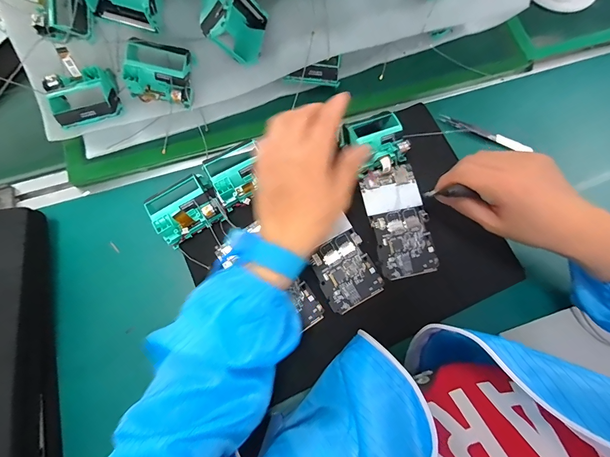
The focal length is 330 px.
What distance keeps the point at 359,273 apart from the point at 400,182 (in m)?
0.121

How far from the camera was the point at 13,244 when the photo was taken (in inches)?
12.98

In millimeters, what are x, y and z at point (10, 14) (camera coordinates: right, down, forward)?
(-319, -232, 358)

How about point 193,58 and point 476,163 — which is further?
point 193,58

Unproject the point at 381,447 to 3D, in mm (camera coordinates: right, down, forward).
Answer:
(46, 132, 199)

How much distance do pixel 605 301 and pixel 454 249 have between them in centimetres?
13.9

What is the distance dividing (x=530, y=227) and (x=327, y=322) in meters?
0.212

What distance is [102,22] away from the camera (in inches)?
14.42

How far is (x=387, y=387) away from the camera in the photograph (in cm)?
24.0

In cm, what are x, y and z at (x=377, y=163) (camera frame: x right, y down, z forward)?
(8.5, -7.6, 38.6)

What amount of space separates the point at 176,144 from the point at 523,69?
468 millimetres

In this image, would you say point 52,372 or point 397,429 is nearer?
point 397,429

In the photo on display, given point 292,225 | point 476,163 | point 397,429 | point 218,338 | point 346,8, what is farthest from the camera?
point 346,8

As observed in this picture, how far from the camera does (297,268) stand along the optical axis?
0.271m

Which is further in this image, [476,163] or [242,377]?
[476,163]

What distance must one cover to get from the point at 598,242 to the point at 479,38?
316 millimetres

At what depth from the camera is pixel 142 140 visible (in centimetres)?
39.4

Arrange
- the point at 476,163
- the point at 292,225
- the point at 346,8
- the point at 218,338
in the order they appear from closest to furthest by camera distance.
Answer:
the point at 218,338 → the point at 292,225 → the point at 476,163 → the point at 346,8

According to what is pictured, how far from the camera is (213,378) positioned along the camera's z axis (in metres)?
0.241

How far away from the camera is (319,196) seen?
10.78 inches

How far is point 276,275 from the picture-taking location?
266mm

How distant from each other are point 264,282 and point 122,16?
1.114 feet

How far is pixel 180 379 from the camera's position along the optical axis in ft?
0.805
